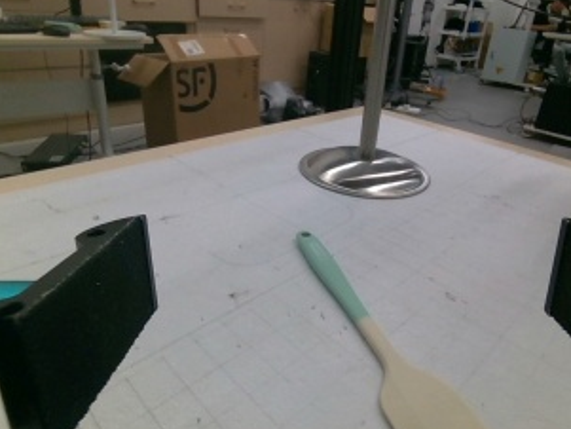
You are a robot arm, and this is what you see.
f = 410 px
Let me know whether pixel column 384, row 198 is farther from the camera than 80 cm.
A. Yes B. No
B. No
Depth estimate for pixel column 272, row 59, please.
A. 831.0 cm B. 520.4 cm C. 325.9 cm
C. 325.9 cm
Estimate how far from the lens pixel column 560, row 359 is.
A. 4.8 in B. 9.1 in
B. 9.1 in
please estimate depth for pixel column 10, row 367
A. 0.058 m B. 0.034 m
A. 0.058 m
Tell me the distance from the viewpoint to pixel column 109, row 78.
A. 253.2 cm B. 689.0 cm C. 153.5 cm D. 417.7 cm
A. 253.2 cm
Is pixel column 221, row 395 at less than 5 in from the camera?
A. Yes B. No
B. No
